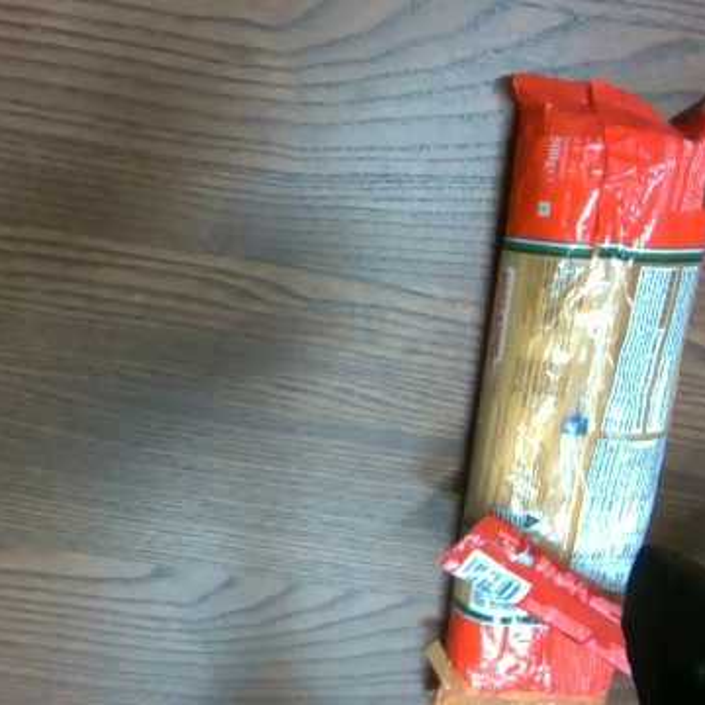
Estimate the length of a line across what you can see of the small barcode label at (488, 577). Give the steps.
Real span ≈ 3.1 cm
Opposite edges: (464, 562), (520, 598)
Span in the image = sqrt((520 - 464)^2 + (598 - 562)^2) = 67 px
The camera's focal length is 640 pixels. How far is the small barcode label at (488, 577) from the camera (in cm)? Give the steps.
Depth = focal length * real span / span in the image = 640 * 3.1 / 67 = 29.6 cm
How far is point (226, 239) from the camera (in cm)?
28.4
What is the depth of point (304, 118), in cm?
27.1
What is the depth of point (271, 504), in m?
0.319
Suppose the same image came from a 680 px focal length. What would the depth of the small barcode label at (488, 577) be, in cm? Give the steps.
Depth = focal length * real span / span in the image = 680 * 3.1 / 67 = 31.5 cm
